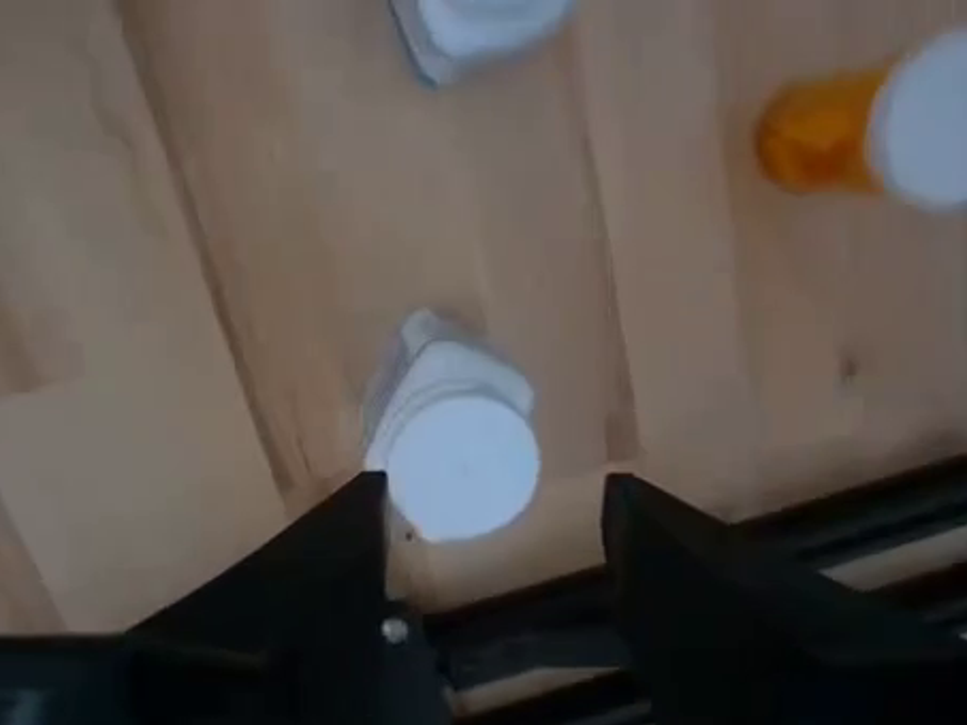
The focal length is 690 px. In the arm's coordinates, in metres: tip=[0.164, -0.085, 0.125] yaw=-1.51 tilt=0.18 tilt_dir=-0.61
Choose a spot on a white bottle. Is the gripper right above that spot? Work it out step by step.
White bottle: at (451, 397)
Spot straight below the gripper: (461, 424)
Error right in the picture ≈ -0.003 m
Error up in the picture ≈ 0.006 m
Picture right, in the arm's axes = (cos(yaw), sin(yaw)) = (cos(-1.51), sin(-1.51)) = (0.061, -0.998)
Picture up, in the arm's axes = (-sin(yaw), cos(yaw)) = (0.998, 0.061)
Move = error right · picture right + error up · picture up = -0.003 · (0.061, -0.998) + 0.006 · (0.998, 0.061) = (0.006, 0.003) m
Goal = tip + move = (0.164, -0.085) + (0.006, 0.003) = (0.170, -0.082) m
Length of the move = √(0.006² + 0.003²) = 0.007 m
Lined up (within 0.02 m)? 0.007 < 0.02, so yes
